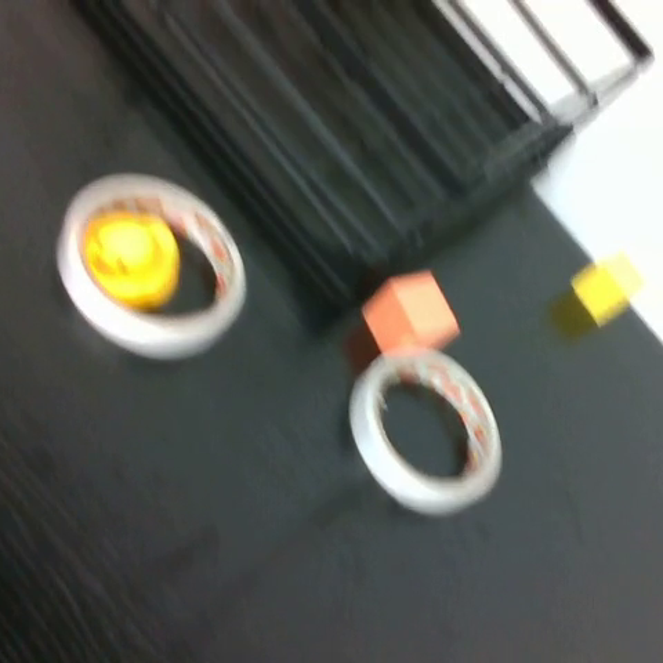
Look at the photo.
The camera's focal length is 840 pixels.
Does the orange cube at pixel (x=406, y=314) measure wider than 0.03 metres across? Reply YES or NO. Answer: YES
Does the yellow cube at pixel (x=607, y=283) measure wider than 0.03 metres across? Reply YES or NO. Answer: YES
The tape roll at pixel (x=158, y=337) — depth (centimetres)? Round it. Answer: 43 centimetres
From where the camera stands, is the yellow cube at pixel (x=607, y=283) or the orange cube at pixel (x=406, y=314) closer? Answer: the orange cube
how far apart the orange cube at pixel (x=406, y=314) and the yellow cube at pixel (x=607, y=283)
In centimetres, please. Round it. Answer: 22 centimetres
